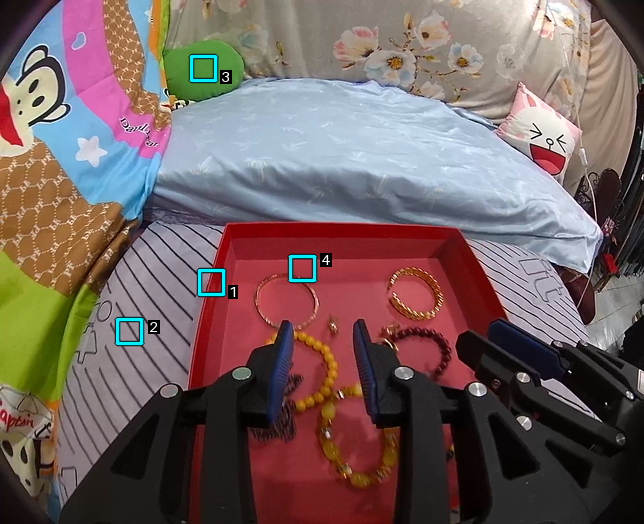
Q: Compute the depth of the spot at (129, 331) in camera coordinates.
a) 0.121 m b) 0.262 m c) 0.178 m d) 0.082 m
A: c
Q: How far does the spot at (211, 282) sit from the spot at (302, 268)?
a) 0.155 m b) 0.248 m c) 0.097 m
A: c
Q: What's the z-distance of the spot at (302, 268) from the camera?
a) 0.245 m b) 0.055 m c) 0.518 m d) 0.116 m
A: a
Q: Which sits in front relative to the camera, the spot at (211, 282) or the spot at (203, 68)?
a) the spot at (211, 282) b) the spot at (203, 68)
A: a
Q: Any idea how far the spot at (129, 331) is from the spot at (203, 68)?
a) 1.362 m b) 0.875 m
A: b
